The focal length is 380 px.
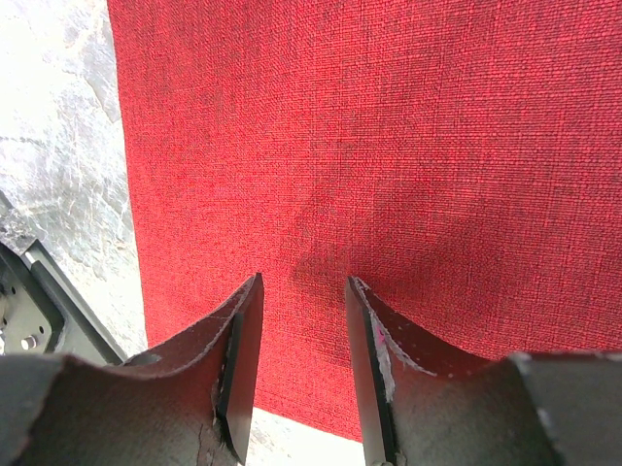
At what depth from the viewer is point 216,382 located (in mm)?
77

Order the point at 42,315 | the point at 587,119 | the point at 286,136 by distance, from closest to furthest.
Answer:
1. the point at 587,119
2. the point at 286,136
3. the point at 42,315

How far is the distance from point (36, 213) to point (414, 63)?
27.1cm

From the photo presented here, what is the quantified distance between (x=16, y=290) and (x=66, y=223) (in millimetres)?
83

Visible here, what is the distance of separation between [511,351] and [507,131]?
0.242 ft

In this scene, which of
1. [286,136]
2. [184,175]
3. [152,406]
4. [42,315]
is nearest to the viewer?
[152,406]

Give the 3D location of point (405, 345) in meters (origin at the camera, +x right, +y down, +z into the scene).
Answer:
(0.021, 0.024, 0.083)

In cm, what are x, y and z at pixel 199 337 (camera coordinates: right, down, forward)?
(-2.6, 2.4, 8.9)

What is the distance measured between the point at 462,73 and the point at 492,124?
0.062 feet

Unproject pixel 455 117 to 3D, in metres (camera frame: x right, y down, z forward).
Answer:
(0.047, -0.038, 0.122)

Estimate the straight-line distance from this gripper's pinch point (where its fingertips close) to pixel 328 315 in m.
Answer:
0.021

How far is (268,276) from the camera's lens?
6.82 inches

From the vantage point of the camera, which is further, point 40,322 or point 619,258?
point 40,322

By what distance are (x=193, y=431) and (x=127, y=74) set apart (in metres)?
0.188

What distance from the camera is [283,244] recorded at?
0.166 metres

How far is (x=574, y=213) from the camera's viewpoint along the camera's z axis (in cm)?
11.2

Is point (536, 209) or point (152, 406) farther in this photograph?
point (536, 209)

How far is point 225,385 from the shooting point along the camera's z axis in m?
0.084

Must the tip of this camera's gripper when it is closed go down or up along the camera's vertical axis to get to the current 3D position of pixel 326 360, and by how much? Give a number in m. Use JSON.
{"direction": "down", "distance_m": 0.035}

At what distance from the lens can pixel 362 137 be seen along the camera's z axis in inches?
5.47

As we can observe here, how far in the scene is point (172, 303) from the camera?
211 millimetres

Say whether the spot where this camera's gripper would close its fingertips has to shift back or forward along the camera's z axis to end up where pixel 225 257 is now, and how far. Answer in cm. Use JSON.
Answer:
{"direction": "forward", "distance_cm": 3.5}

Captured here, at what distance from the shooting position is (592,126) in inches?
4.16

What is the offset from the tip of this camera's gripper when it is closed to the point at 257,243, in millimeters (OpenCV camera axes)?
(-22, -17, 24)

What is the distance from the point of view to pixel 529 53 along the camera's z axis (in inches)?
4.30

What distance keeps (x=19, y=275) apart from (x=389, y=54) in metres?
0.299

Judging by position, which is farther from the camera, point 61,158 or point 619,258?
point 61,158
